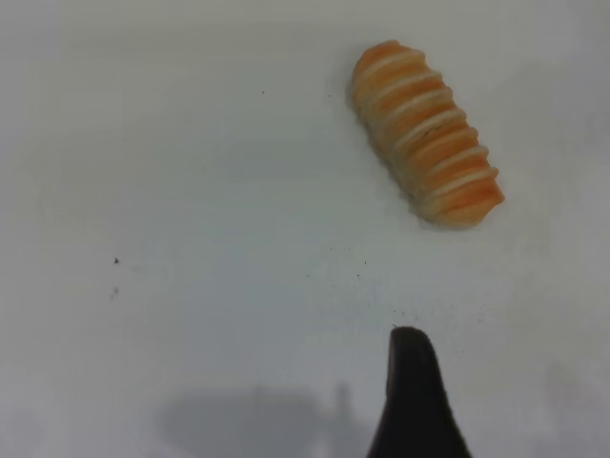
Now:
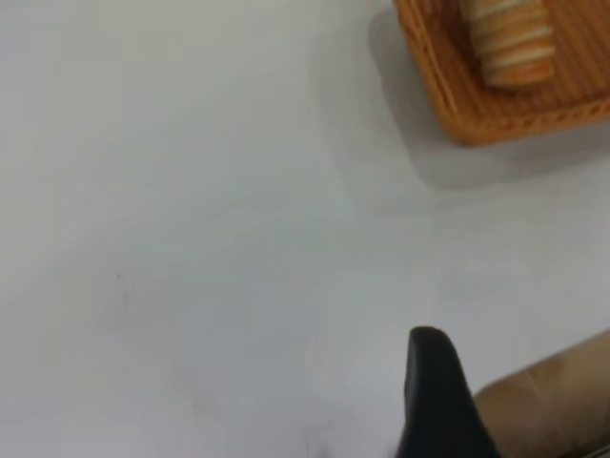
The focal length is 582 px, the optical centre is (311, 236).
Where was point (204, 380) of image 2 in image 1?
[171, 423]
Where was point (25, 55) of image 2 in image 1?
out of view
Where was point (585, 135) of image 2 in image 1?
out of view
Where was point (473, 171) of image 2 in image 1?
[571, 295]
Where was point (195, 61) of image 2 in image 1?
[300, 37]
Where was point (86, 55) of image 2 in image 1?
out of view
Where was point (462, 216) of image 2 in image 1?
[540, 344]
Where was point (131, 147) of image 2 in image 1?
[189, 109]
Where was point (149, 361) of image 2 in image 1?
[115, 374]
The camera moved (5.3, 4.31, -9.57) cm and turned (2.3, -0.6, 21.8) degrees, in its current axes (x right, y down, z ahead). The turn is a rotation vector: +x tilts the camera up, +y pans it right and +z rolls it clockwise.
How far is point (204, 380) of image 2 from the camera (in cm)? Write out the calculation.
Same point in image 1: (171, 423)
Lens distortion: small
Without the rotation = (171, 423) rotated by (-2.3, 0.6, -21.8) degrees = (260, 486)
Shift in y = 486 − 380 = 106 px
Pixels from centre = 486 − 236 = 250 px
Depth = (focal length × move down − pixels from centre × move ahead) ÷ shift = (582 × 4.31 − 250 × (-9.57)) ÷ 106 = (2508.42 − (-2392.5)) ÷ 106 = 4900.92 ÷ 106 = 46.2 cm
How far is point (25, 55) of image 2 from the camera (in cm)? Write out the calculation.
Same point in image 1: out of view, so can't triangulate
Depth by eye ≈ 57.1 cm
